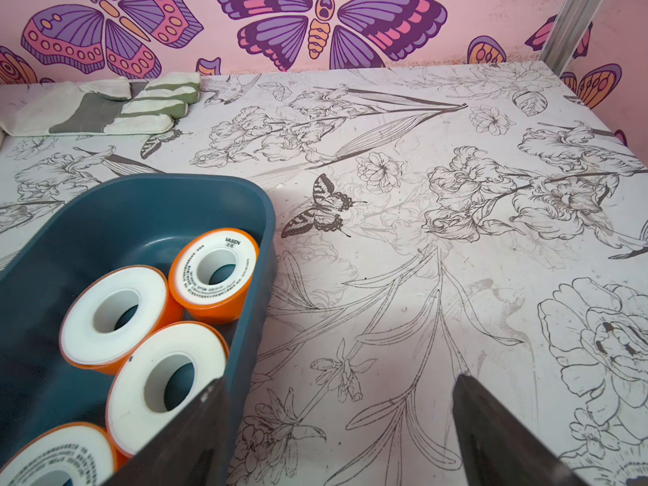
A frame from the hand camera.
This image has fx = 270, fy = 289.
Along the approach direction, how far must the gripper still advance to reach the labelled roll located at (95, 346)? 6.7 cm
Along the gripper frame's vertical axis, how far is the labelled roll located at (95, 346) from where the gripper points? down 5.2 cm
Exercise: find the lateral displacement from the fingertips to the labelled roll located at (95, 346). left 16.3 cm
